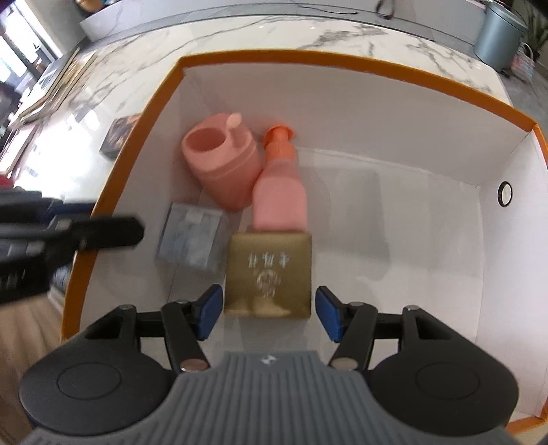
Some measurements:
distance from camera to pixel (317, 339)?
[A] 19.2 cm
[B] 31.3 cm
A
Depth comparison between pixel (154, 121) and pixel (375, 173): which is farther?
[A] pixel (154, 121)
[B] pixel (375, 173)
B
what is distance between pixel (375, 173) and pixel (317, 339)
[A] 3.6 cm
[B] 16.0 cm
[C] 1.7 cm
[D] 7.6 cm
B
Is pixel (434, 39) nearer to the camera than pixel (159, 184), or the other way round?
[A] pixel (434, 39)
[B] pixel (159, 184)
B
If you measured straight from pixel (434, 39) to pixel (159, 184) with a ruler, what would you get?
[A] 76.0 cm
[B] 158.8 cm
[C] 36.3 cm
B
Now determine: pixel (209, 96) or pixel (144, 321), which is farther from the camera?
[A] pixel (144, 321)
[B] pixel (209, 96)
B
Estimate, in the real 3D scene, the distance from pixel (144, 321) to pixel (154, 121).
[A] 24.1 cm
[B] 13.7 cm
B
